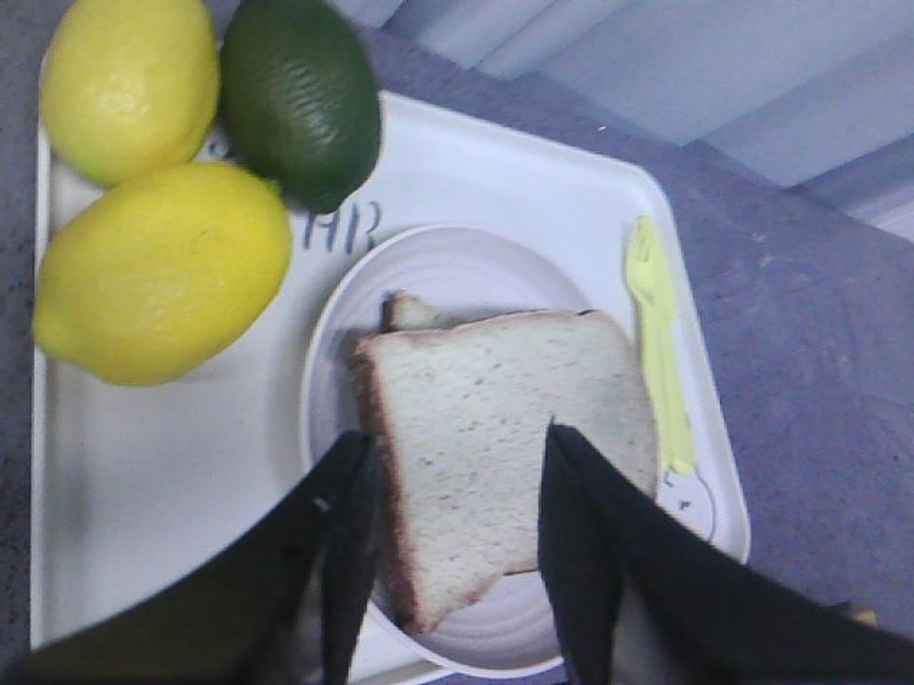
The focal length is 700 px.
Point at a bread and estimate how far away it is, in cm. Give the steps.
Pixel: (461, 400)
Opposite edges: (490, 319), (530, 568)
Size in the image = √((530 − 490)² + (568 − 319)²) = 252 px
True size ≈ 10.0 cm
Depth = focal length × true size ÷ size in the image = 700 × 10.0 ÷ 252 = 27.8 cm
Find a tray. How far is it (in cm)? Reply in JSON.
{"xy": [150, 477], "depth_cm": 24.2}
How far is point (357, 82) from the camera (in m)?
0.262
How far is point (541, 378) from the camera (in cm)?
29.3
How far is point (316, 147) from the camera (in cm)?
25.5
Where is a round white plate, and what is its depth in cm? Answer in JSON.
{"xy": [471, 271], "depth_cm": 35.9}
